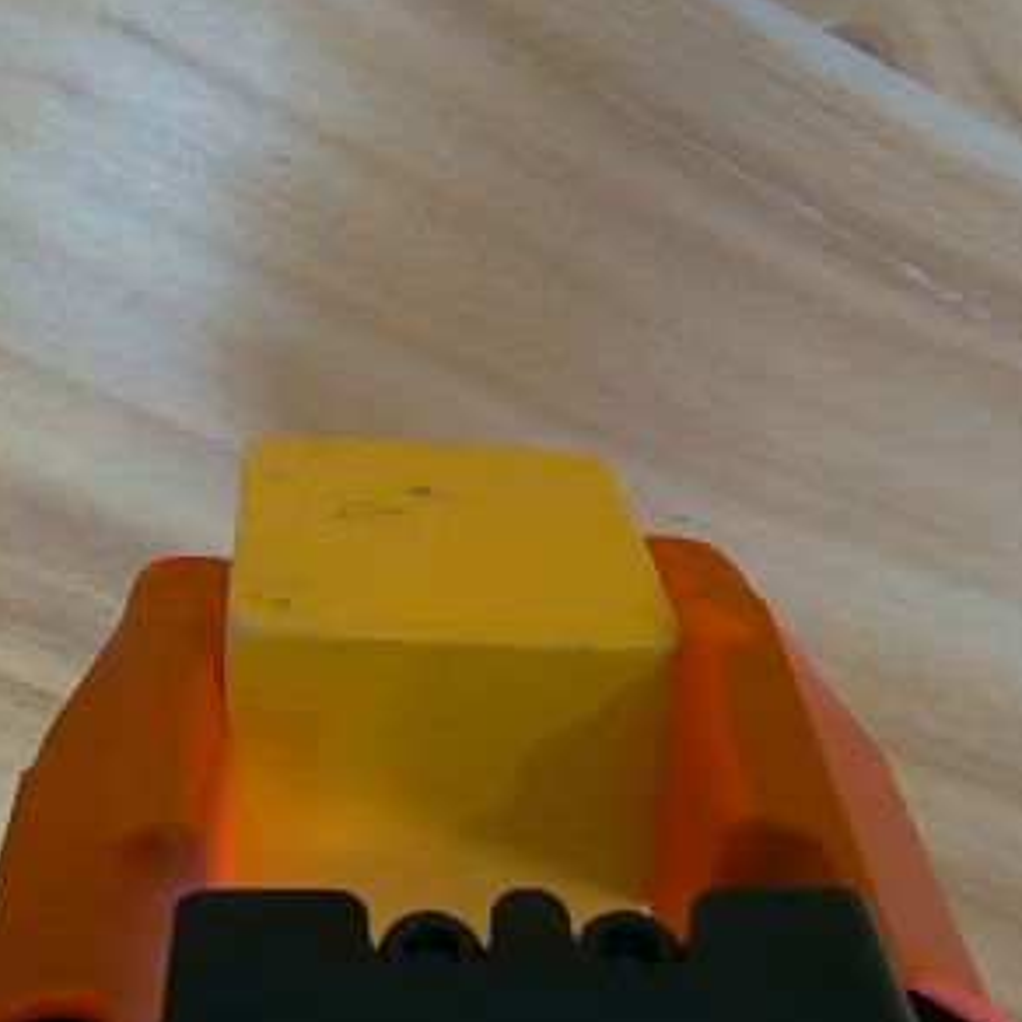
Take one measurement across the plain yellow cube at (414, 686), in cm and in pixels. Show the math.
Real span ≈ 3.9 cm
Opposite edges: (229, 686), (670, 686)
Apparent span = 670 − 229 = 441 px
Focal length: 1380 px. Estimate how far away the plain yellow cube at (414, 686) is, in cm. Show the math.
Distance = focal length × real span / apparent span = 1380 × 3.9 / 441 = 12.2 cm
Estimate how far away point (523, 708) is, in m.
0.123
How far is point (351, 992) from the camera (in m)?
0.076
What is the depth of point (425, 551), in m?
0.131
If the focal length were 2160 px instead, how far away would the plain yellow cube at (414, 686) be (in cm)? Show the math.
Distance = focal length × real span / apparent span = 2160 × 3.9 / 441 = 19.1 cm
